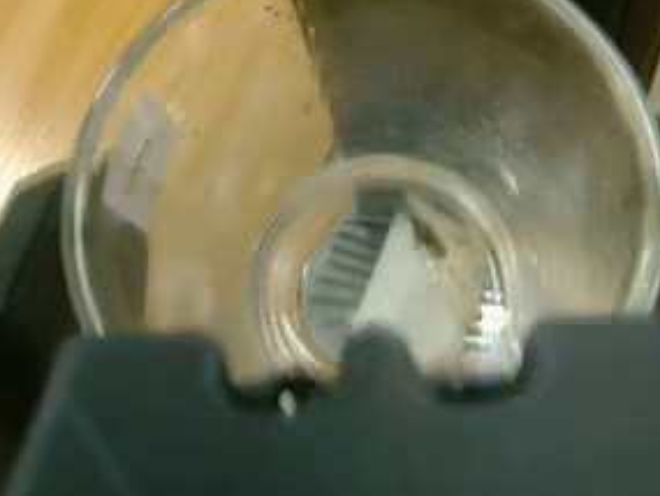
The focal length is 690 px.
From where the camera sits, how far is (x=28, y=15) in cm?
31.7

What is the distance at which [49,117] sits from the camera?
28.5 centimetres

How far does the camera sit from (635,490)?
0.048 m

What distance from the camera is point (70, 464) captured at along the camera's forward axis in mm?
54

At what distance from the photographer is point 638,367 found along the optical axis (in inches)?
2.14

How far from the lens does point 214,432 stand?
5.4 cm

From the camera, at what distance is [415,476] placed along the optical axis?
0.163 feet

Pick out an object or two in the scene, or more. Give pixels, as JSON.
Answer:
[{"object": "tumbler", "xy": [369, 165]}]

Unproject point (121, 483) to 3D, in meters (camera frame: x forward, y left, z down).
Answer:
(0.052, 0.015, 0.017)

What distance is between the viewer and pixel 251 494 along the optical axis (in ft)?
0.165

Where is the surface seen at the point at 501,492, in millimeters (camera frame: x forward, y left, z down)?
(48, -12, 17)
